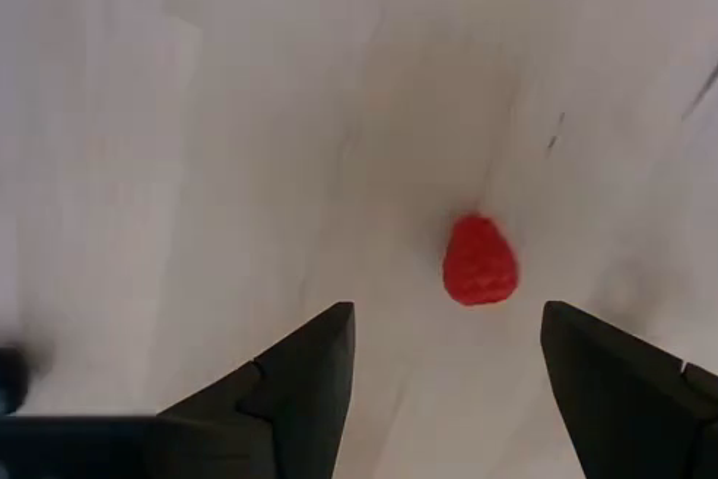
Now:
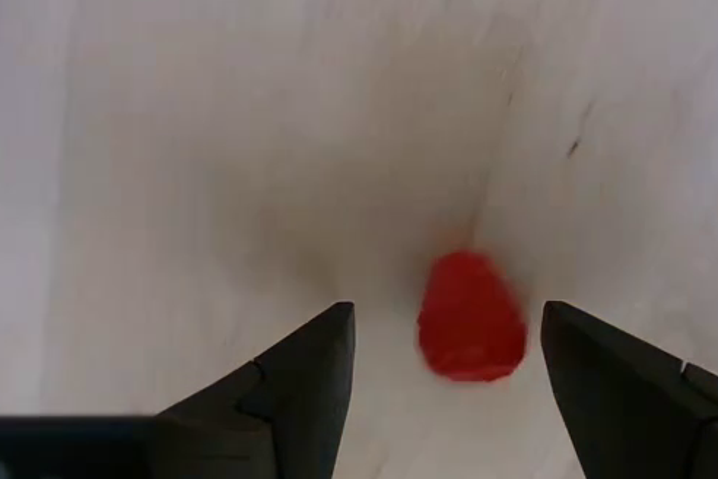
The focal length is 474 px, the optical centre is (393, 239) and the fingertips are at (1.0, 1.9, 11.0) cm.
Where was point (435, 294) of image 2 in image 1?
[453, 247]
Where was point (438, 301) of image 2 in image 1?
[456, 251]
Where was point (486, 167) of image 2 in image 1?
[490, 155]
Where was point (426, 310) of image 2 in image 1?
[448, 257]
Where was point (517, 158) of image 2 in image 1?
[512, 150]
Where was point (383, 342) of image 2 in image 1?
[414, 280]
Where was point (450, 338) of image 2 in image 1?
[465, 275]
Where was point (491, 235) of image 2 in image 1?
[493, 202]
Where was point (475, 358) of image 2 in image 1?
[482, 286]
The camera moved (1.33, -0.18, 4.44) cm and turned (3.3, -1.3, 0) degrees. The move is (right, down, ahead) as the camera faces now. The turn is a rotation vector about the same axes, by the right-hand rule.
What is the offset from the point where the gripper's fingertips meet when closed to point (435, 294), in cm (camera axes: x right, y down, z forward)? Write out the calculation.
Same point in image 1: (453, 247)
Lens distortion: small
Without the rotation = (453, 247) rotated by (-3.3, 1.3, 0) degrees = (464, 274)
Disparity in x = 464 - 435 = 29 px
Pixels from centre = 464 - 393 = 71 px
Depth = (focal length · move right - pixels from centre · move ahead) / disparity = (474 · 1.33 - 71 · 4.44) / 29 = (630.42 - 315.24) / 29 = 315.18 / 29 = 10.9 cm
Right of the camera = (x - centre x) · depth / focal length = (435 - 393) · 10.9 / 474 = 1.0 cm
Down from the camera = (y - centre y) · depth / focal length = (294 - 239) · 10.9 / 474 = 1.3 cm
Offset = (right, down, depth) - fingertips = (1.0, 1.3, 10.9) - (1.0, 1.9, 11.0) = (0.0, -0.6, -0.1) cm
Would the fingertips close on that exact spot? yes
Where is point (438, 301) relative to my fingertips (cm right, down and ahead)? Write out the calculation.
Same point in image 1: (456, 251)
Lens distortion: small
Without the rotation = (456, 251) rotated by (-3.3, 1.3, 0) degrees = (467, 278)
Disparity in x = 467 - 438 = 29 px
Pixels from centre = 467 - 393 = 74 px
Depth = (focal length · move right - pixels from centre · move ahead) / disparity = (474 · 1.33 - 74 · 4.44) / 29 = (630.42 - 328.56) / 29 = 301.86 / 29 = 10.4 cm
Right of the camera = (x - centre x) · depth / focal length = (438 - 393) · 10.4 / 474 = 1.0 cm
Down from the camera = (y - centre y) · depth / focal length = (301 - 239) · 10.4 / 474 = 1.4 cm
Offset = (right, down, depth) - fingertips = (1.0, 1.4, 10.4) - (1.0, 1.9, 11.0) = (0.0, -0.5, -0.6) cm
Would the fingertips close on that exact spot? yes
